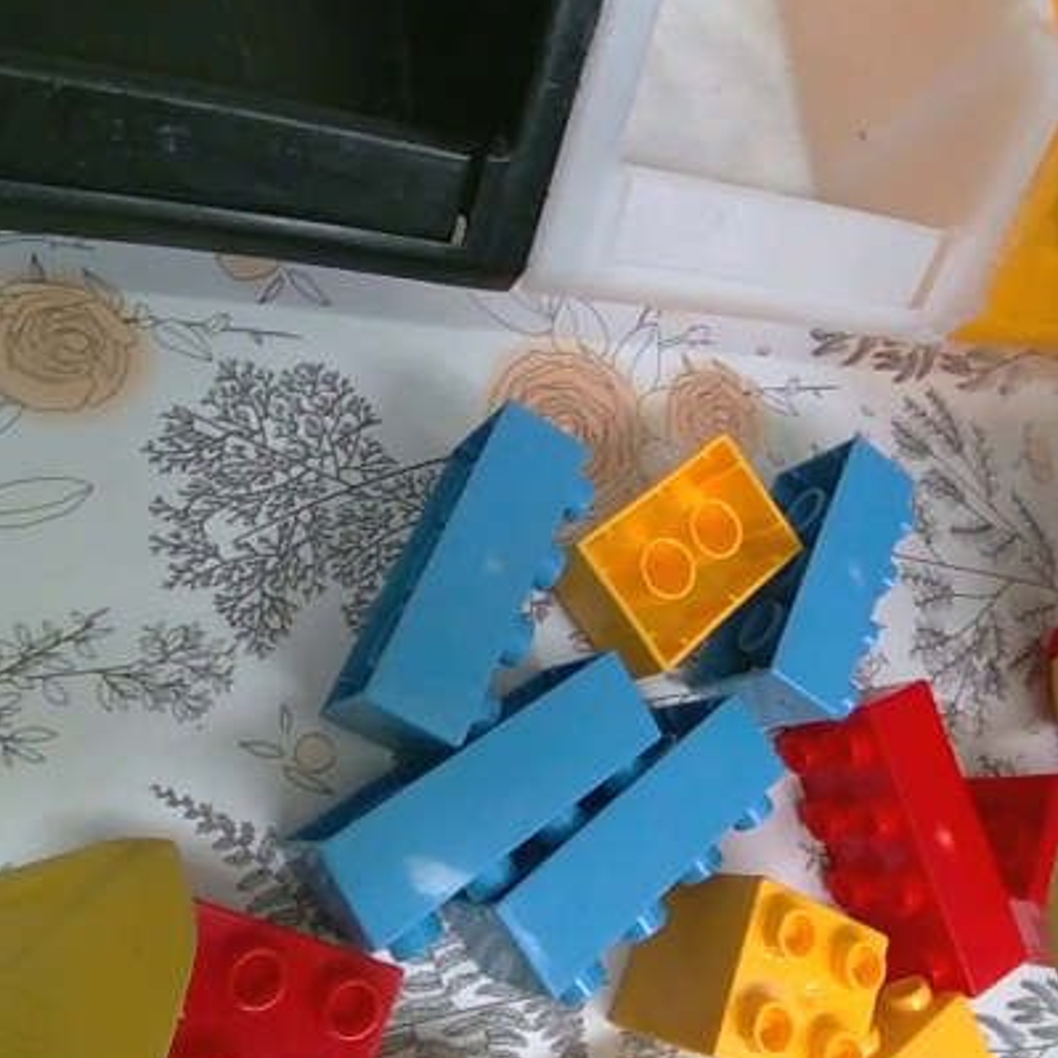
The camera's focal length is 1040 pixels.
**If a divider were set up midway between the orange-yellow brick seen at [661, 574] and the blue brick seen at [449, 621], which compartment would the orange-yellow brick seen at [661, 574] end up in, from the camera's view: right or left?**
right

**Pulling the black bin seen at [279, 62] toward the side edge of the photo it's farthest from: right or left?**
right

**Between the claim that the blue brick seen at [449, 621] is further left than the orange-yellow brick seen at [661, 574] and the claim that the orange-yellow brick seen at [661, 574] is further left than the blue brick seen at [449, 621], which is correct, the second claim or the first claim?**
the first claim

